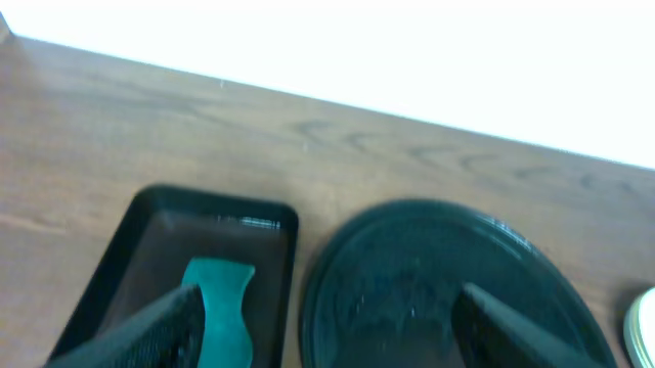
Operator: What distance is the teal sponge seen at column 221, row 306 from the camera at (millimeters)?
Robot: About 322 mm
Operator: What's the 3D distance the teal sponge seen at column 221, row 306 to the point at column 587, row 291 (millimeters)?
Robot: About 477 mm
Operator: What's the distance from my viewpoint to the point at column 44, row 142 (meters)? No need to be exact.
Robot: About 0.44 m
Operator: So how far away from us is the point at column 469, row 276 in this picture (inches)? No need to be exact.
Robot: About 17 in
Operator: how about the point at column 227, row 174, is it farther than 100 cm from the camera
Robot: No
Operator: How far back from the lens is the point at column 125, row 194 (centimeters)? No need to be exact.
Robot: About 42 cm
